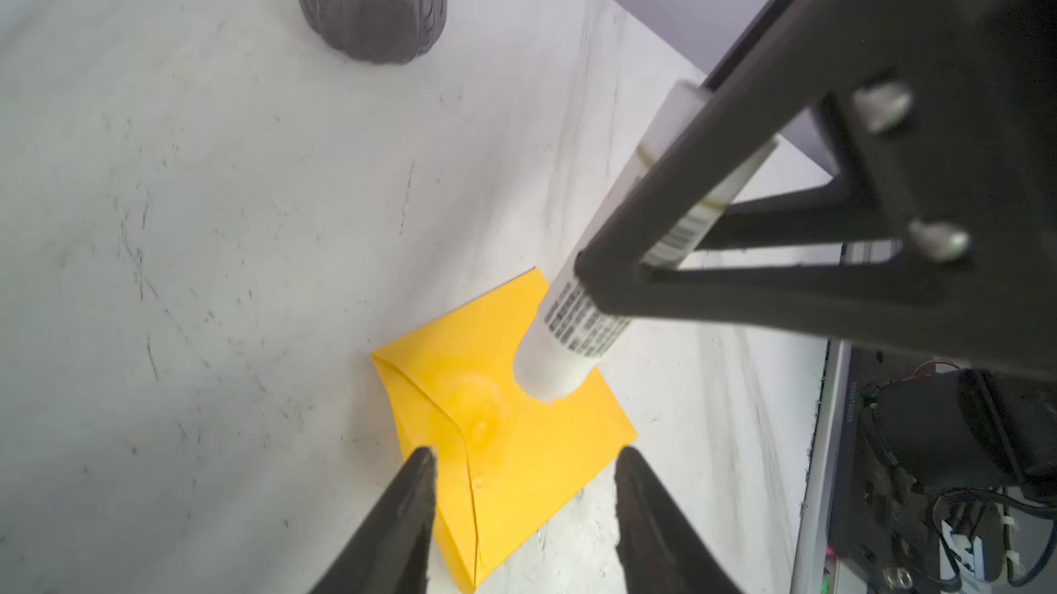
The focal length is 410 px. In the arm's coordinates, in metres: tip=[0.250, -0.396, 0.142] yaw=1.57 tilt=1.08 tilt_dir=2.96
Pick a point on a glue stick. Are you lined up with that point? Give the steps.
Glue stick: pixel (579, 335)
Going straight down, the gripper lands at: (448, 498)
Gap right in the picture ≈ 0.013 m
Gap up in the picture ≈ 0.031 m
Picture right, in the arm's axes = (cos(yaw), sin(yaw)) = (cos(1.57), sin(1.57)) = (0.001, 1.000)
Picture up, in the arm's axes = (-sin(yaw), cos(yaw)) = (-1.000, 0.001)
Move = gap right * picture right + gap up * picture up = 0.013 * (0.001, 1.000) + 0.031 * (-1.000, 0.001) = (-0.031, 0.013) m
New position = tip + move = (0.250, -0.396) + (-0.031, 0.013) = (0.219, -0.383) m
Length of the move = sqrt((-0.031)^2 + 0.013^2) = 0.034 m
Lined up (within 0.02 m)? 0.034 >= 0.02, so no
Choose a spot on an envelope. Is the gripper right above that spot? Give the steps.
Envelope: pixel (525, 446)
Going straight down, the gripper lands at: (448, 498)
Gap right in the picture ≈ 0.038 m
Gap up in the picture ≈ 0.022 m
Picture right, in the arm's axes = (cos(yaw), sin(yaw)) = (cos(1.57), sin(1.57)) = (0.001, 1.000)
Picture up, in the arm's axes = (-sin(yaw), cos(yaw)) = (-1.000, 0.001)
Move = gap right * picture right + gap up * picture up = 0.038 * (0.001, 1.000) + 0.022 * (-1.000, 0.001) = (-0.022, 0.038) m
New position = tip + move = (0.250, -0.396) + (-0.022, 0.038) = (0.228, -0.358) m
Length of the move = sqrt((-0.022)^2 + 0.038^2) = 0.044 m
Lined up (within 0.02 m)? 0.044 >= 0.02, so no
